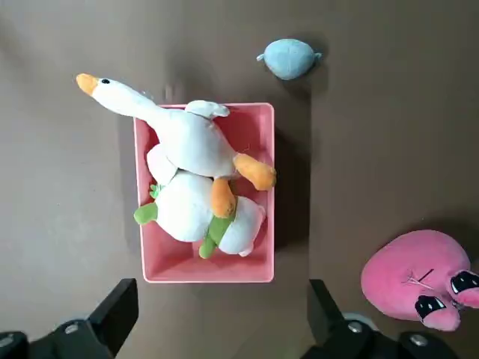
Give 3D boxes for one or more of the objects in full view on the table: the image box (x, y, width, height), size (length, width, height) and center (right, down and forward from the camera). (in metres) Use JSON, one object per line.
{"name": "blue plush toy", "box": [257, 39, 65, 41], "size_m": [0.088, 0.075, 0.061], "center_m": [0.091, -0.225, 0.543]}

